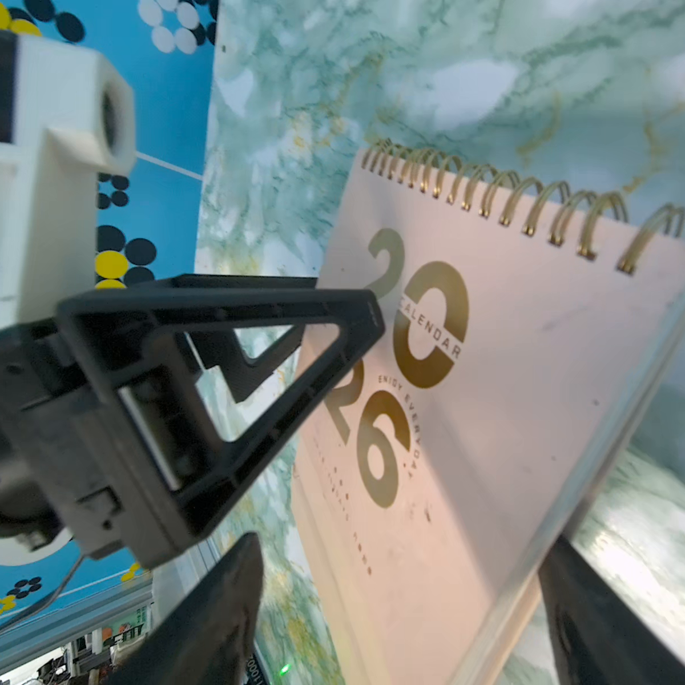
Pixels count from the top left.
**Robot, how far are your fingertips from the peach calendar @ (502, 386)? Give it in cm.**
5.0 cm, roughly.

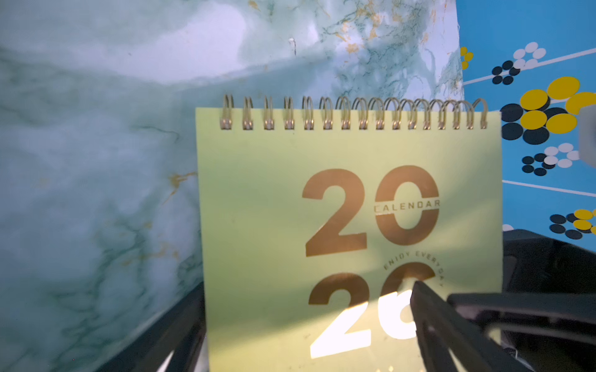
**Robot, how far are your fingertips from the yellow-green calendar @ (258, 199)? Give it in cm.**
4.6 cm, roughly.

